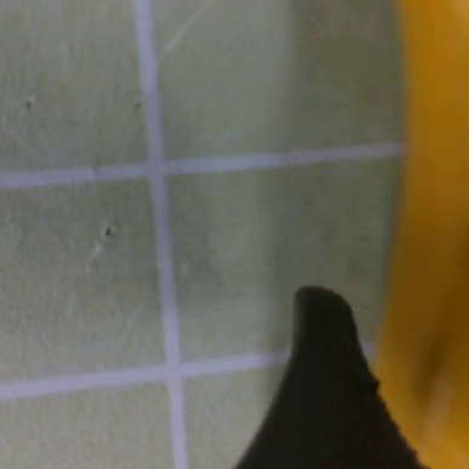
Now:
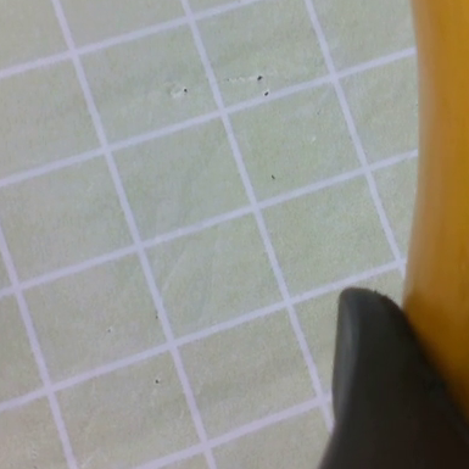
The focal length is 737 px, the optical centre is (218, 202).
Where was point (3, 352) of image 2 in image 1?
out of view
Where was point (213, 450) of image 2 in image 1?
[185, 379]
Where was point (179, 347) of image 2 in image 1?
[171, 178]
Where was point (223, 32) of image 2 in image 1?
out of view
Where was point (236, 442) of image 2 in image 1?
[231, 377]
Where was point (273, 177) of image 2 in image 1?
out of view
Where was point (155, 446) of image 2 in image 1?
[74, 349]
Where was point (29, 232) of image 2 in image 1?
out of view
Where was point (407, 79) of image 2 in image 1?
out of view
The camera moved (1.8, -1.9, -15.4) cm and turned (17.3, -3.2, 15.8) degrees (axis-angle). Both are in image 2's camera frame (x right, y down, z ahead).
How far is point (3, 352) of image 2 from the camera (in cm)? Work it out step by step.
Same point in image 1: out of view, so can't triangulate
Depth by eye ≈ 27.4 cm
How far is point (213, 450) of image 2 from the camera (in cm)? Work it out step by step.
Same point in image 1: (185, 379)
Lens distortion: small
Without the rotation = (185, 379) rotated by (-17.3, 3.2, -15.8) degrees = (314, 635)
Shift in y = 635 − 450 = 185 px
Pixels from centre = 635 − 202 = 433 px
Depth = (focal length × move down − pixels from centre × move ahead) ÷ shift = (737 × (-1.9) − 433 × (-15.4)) ÷ 185 = (-1400.3 − (-6668.2)) ÷ 185 = 5267.9 ÷ 185 = 28.5 cm
